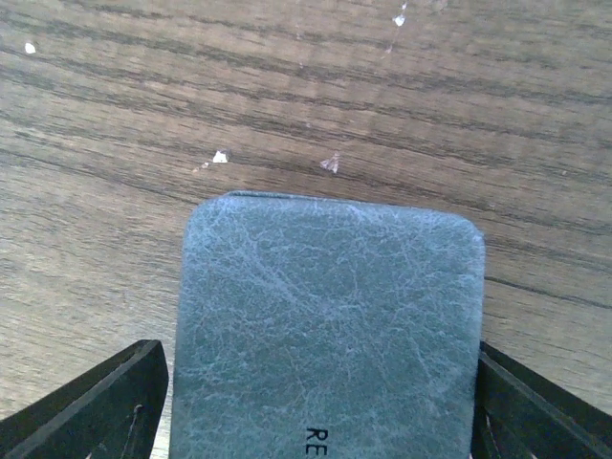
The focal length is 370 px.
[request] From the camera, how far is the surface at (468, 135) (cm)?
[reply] 11.0 centimetres
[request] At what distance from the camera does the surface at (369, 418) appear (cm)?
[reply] 7.9 centimetres
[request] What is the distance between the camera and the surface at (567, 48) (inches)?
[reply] 4.3 inches
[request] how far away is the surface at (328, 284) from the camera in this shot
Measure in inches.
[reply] 3.2 inches
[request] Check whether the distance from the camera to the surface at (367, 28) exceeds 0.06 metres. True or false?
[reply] True
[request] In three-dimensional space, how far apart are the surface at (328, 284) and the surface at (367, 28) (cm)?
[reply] 7.9 centimetres
